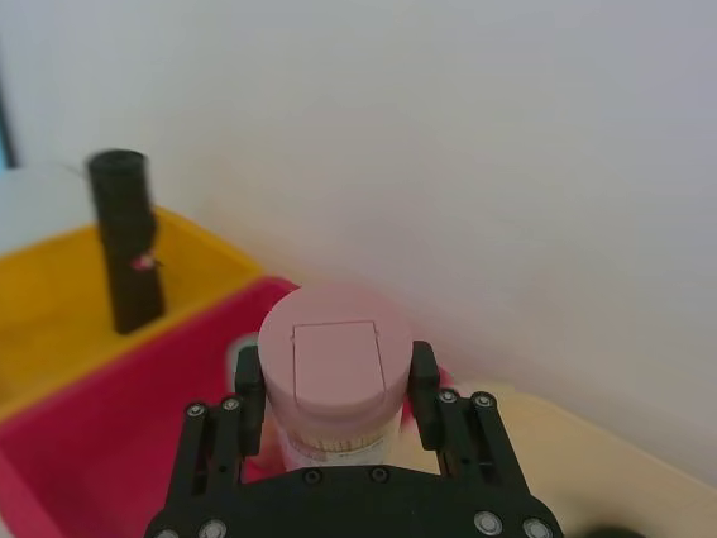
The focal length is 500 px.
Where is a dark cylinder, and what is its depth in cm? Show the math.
Position in the image: (125, 238)
Edges: (102, 245), (155, 235)
Apparent span = sqrt((155 - 102)**2 + (245 - 235)**2) = 54 px
Actual span ~ 4.2 cm
Distance from the camera = focal length * actual span / apparent span = 500 * 4.2 / 54 = 38.9 cm
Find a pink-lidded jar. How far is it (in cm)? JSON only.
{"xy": [330, 365], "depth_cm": 15.3}
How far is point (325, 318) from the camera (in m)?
0.16
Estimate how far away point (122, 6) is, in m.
0.53
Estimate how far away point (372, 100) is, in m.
0.38
